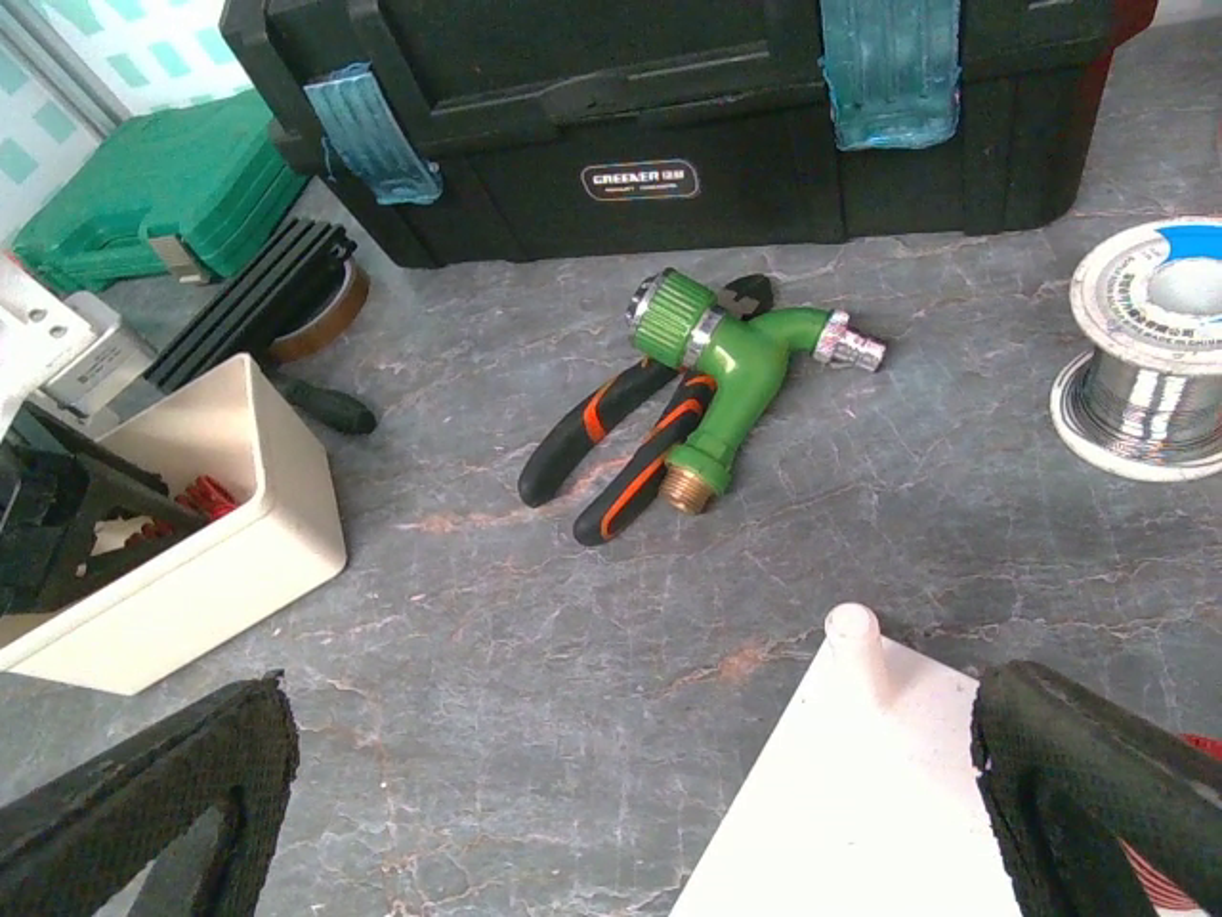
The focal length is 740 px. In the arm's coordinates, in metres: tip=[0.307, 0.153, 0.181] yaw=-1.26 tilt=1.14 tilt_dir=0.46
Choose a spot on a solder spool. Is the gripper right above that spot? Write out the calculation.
Solder spool: pixel (1138, 400)
Where the gripper would land: (785, 882)
Error right in the picture ≈ 0.136 m
Error up in the picture ≈ 0.133 m
Picture right, in the arm's axes = (cos(yaw), sin(yaw)) = (cos(-1.26), sin(-1.26)) = (0.306, -0.952)
Picture up, in the arm's axes = (-sin(yaw), cos(yaw)) = (0.952, 0.306)
Move = error right × picture right + error up × picture up = 0.136 × (0.306, -0.952) + 0.133 × (0.952, 0.306) = (0.168, -0.089) m
New position = tip + move = (0.307, 0.153) + (0.168, -0.089) = (0.475, 0.064) m
Distance to move = √(0.168² + (-0.089)²) = 0.190 m
Lined up (within 0.02 m)? 0.190 ≥ 0.02, so no
